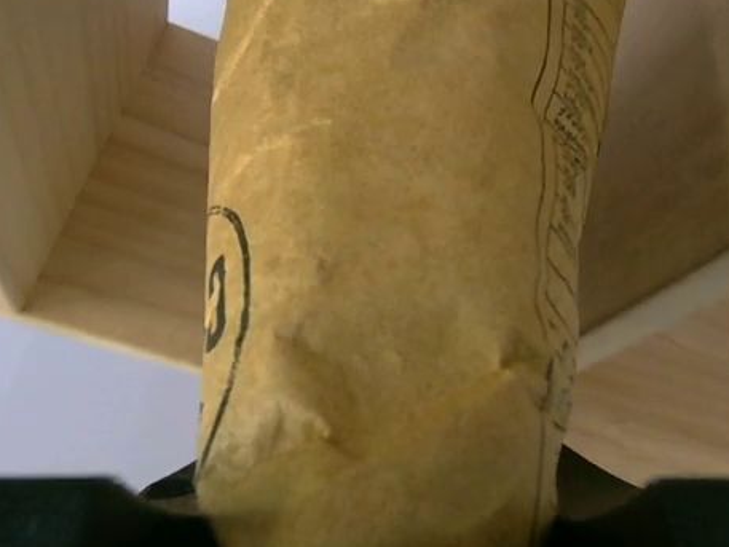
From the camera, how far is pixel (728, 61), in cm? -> approx. 16.3cm
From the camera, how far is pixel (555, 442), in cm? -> approx. 6.9cm
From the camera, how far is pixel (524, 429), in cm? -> approx. 6.6cm
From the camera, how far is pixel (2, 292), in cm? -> approx. 27.5cm
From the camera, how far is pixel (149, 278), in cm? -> approx. 31.0cm
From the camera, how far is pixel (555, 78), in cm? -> approx. 8.5cm
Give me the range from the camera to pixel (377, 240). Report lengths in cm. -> approx. 7.1cm
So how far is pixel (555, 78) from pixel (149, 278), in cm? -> approx. 26.2cm
